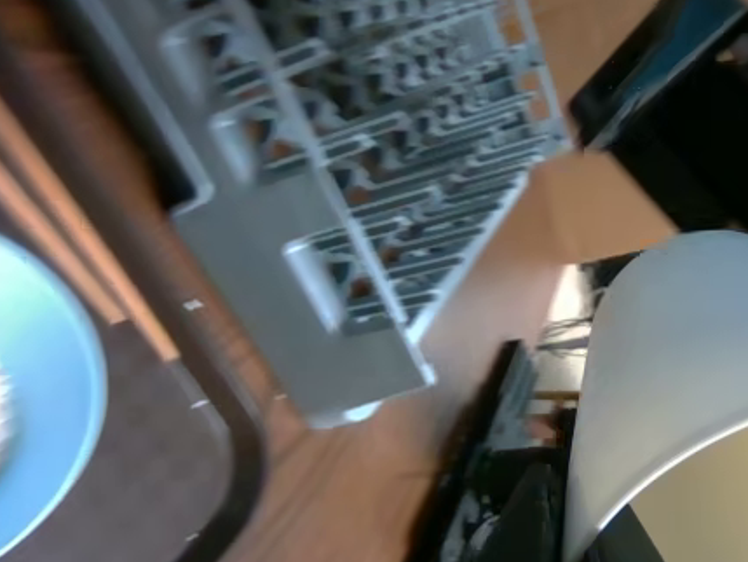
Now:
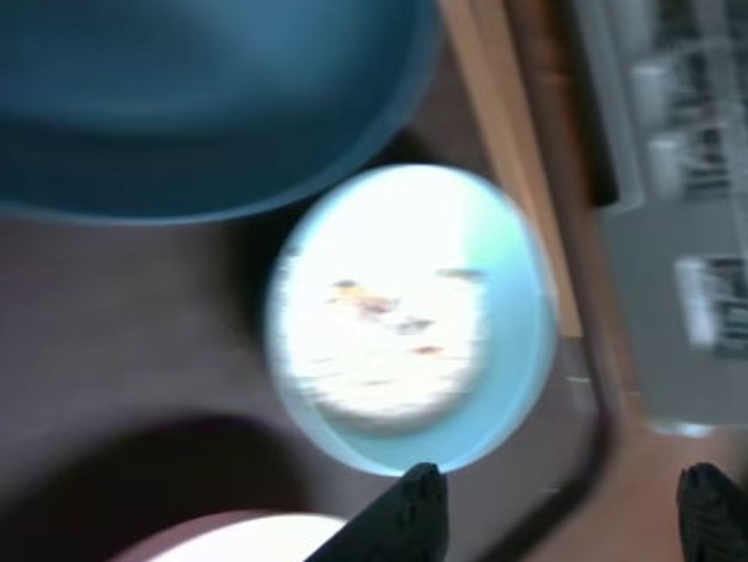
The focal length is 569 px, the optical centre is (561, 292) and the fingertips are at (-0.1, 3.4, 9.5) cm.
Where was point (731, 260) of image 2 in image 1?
[338, 238]
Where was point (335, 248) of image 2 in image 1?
out of view
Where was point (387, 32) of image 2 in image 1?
out of view
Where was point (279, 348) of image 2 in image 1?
out of view
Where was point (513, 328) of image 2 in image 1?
[51, 378]
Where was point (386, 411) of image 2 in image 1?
out of view
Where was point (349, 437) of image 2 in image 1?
out of view
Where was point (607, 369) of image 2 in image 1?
[237, 380]
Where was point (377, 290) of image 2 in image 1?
out of view
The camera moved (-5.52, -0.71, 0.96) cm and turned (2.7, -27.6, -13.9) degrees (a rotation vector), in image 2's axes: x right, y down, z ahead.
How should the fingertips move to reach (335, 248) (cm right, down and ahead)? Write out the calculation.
Same point in image 1: out of view, so can't triangulate
Depth by eye ≈ 22.7 cm
Right of the camera = (x - centre x) * depth / focal length = (335 - 561) * 22.7 / 569 = -9.0 cm
Down from the camera = (y - centre y) * depth / focal length = (248 - 292) * 22.7 / 569 = -1.8 cm
From the fingertips = (right, down, depth) - fingertips = (-9.0, -1.8, 22.7) - (-0.1, 3.4, 9.5) = (-8.9, -5.2, 13.2) cm
Between the fingers? no
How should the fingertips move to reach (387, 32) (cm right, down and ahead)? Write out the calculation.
Same point in image 1: out of view, so can't triangulate
Depth by eye ≈ 22.1 cm
Right of the camera = (x - centre x) * depth / focal length = (387 - 561) * 22.1 / 569 = -6.8 cm
Down from the camera = (y - centre y) * depth / focal length = (32 - 292) * 22.1 / 569 = -10.1 cm
From the fingertips = (right, down, depth) - fingertips = (-6.8, -10.1, 22.1) - (-0.1, 3.4, 9.5) = (-6.7, -13.5, 12.6) cm
Between the fingers? no
